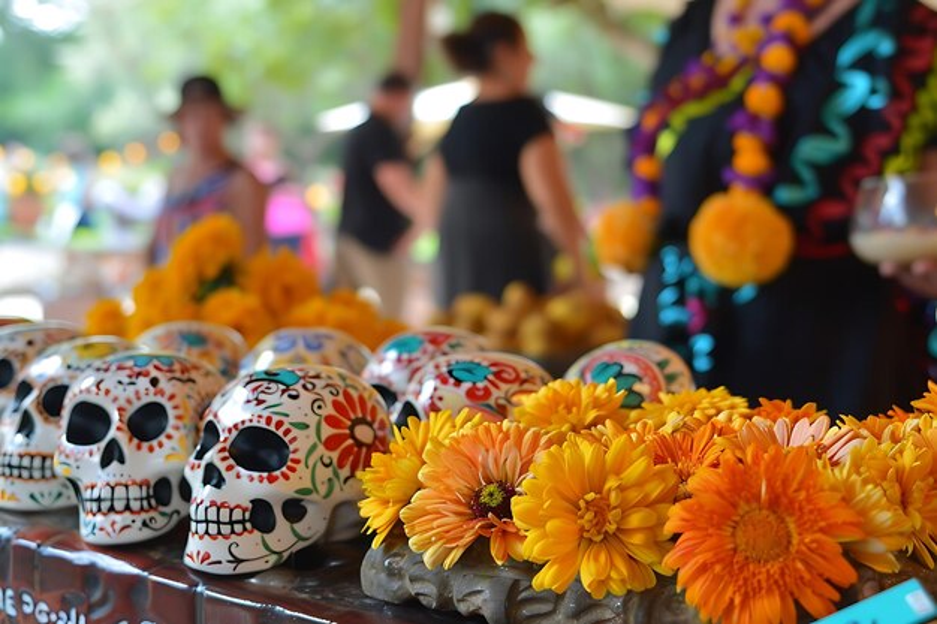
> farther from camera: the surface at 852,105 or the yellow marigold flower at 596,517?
surface at 852,105
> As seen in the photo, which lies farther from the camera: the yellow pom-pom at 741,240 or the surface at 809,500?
yellow pom-pom at 741,240
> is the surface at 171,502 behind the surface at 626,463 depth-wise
yes
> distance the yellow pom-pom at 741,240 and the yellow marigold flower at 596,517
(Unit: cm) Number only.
60.0
